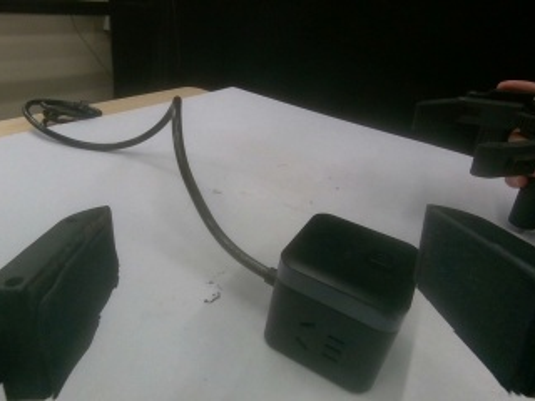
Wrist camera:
What's the grasp width for the black power block at (345, 283) in inches? Roughly is fine. Say it as you would aloud.
Answer:
two inches
Quick one: depth of the black power block at (345, 283) in inches? Roughly is fine. Say it as you would aloud.
Answer:
six inches
